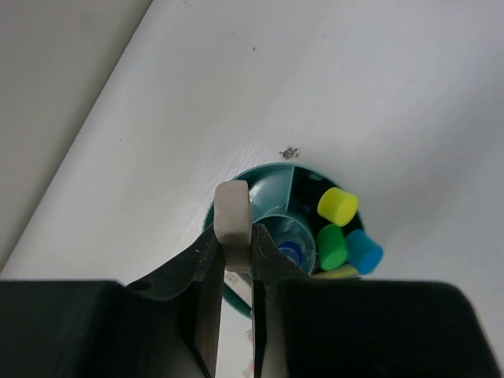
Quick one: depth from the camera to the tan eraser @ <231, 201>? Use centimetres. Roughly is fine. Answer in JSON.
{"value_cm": 12}
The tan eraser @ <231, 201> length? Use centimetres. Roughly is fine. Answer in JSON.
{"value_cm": 4}
